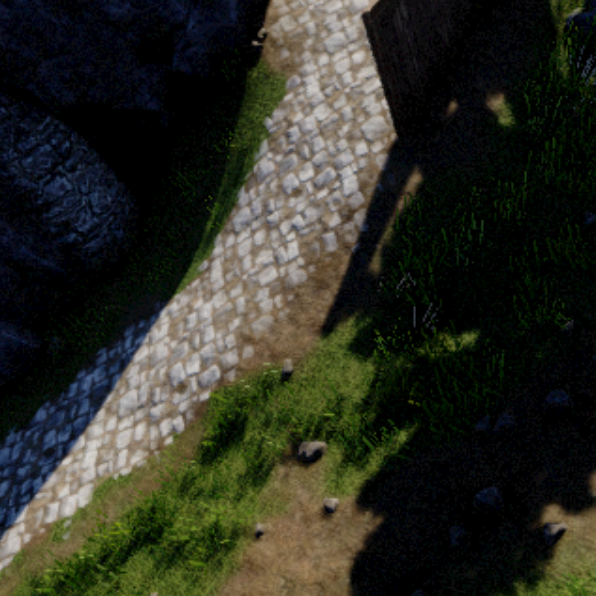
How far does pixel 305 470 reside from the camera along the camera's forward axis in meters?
7.77

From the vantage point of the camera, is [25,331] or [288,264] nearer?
[288,264]

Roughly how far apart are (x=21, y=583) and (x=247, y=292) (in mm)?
5733

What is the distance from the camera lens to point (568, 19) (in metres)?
11.5

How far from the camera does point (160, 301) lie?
11803 mm

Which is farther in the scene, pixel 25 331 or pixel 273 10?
pixel 273 10

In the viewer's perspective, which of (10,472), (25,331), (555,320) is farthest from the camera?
(25,331)

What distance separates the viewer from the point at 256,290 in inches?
404

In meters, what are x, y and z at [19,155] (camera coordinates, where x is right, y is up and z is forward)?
(-5.67, 2.76, 12.94)

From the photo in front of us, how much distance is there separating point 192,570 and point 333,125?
316 inches

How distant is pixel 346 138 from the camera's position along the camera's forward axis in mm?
11169

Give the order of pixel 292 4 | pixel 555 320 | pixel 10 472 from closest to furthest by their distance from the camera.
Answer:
pixel 555 320 < pixel 10 472 < pixel 292 4

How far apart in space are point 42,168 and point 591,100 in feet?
34.1

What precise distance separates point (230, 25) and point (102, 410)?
7903 mm

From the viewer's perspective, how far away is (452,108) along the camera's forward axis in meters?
10.8

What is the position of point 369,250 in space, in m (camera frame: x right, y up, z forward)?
(1.12, 0.65, 9.79)

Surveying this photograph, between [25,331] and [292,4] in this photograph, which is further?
[292,4]

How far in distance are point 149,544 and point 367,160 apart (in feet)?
23.1

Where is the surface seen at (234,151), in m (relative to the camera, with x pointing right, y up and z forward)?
(-1.30, 2.79, 12.81)

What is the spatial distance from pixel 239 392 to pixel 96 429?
2891 mm

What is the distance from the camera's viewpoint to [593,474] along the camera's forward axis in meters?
6.13

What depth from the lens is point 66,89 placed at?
40.5 ft

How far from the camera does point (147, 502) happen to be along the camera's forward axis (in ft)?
27.3
